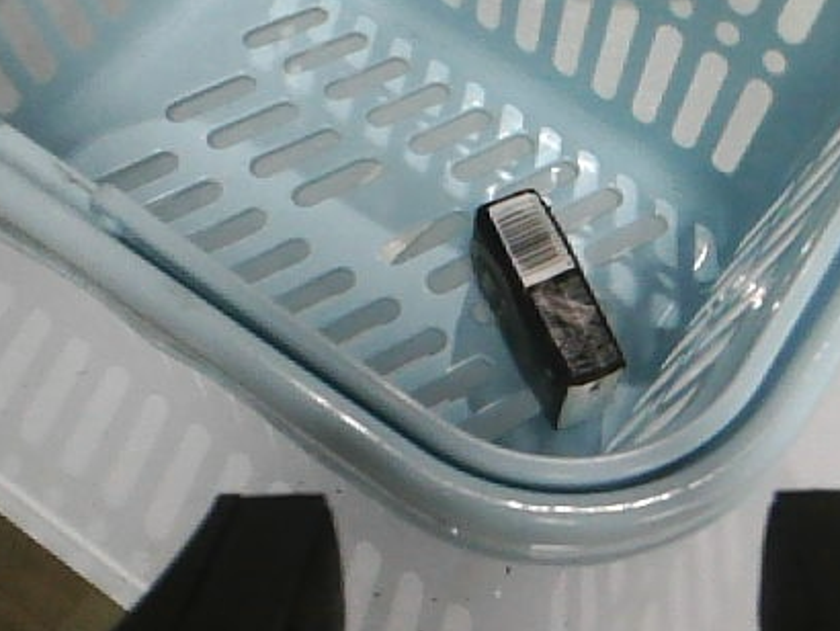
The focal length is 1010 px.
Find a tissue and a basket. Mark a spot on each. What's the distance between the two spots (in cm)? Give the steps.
Tissue: at (548, 306), depth ≈ 33.4 cm
Basket: at (697, 502), depth ≈ 18.6 cm
Offset in the image plane ≈ 4.3 cm
Depth offset = 33.4 - 18.6 = 14.8 cm
Total distance = √(offset in the image plane² + depth offset²) = √(4.3² + 14.8²) = 15.4 cm
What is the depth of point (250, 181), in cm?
40.5
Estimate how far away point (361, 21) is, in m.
0.442
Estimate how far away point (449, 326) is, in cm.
38.6
